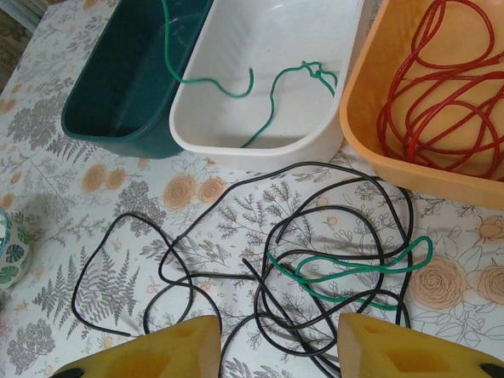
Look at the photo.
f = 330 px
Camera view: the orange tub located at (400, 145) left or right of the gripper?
Right
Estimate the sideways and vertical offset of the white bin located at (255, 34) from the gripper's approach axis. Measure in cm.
2.1 cm to the left, 8.8 cm up
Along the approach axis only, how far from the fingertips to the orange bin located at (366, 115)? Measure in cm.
20.6 cm
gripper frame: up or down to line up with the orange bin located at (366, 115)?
Up
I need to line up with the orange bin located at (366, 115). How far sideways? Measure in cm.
7.5 cm to the right
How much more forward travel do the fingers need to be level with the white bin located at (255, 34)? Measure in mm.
373 mm
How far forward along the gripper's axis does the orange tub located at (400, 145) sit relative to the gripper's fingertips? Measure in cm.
20.3 cm
